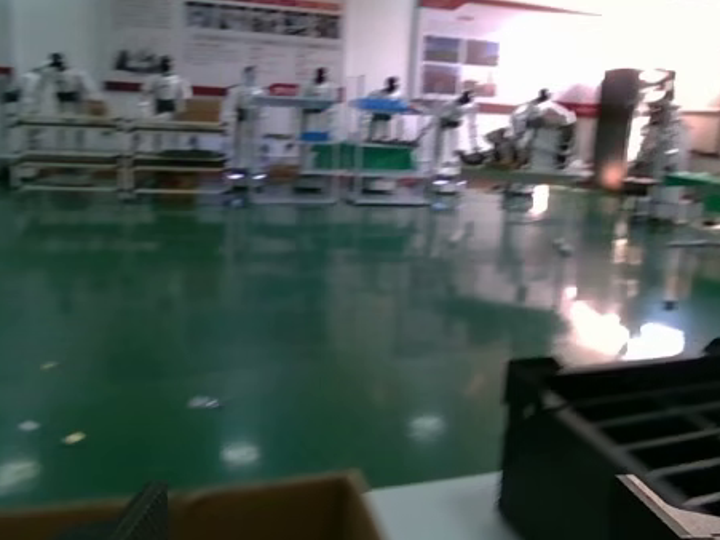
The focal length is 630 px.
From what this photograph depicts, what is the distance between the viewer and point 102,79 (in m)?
6.32

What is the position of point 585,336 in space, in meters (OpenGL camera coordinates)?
(1.263, -0.369, -3.517)

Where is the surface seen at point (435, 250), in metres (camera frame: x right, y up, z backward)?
(0.615, 0.167, -5.129)

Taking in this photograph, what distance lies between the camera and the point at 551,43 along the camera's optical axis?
732.1cm

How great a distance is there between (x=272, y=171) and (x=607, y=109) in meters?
3.91

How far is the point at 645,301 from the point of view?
4180 mm

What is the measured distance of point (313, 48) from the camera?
6792 millimetres

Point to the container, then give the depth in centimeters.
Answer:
(660,444), 54.3 centimeters

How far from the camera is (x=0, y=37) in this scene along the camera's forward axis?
19.472 feet

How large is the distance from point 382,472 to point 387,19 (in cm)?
589.0

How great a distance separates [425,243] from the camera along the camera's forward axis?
5.27 m

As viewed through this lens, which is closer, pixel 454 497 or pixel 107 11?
pixel 454 497

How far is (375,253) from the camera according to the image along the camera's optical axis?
4919 millimetres

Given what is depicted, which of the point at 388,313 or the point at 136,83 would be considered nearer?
the point at 388,313

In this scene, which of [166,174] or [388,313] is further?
[166,174]

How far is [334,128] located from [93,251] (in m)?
3.03

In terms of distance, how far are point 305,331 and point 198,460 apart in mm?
1248

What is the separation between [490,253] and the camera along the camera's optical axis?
513.0 cm
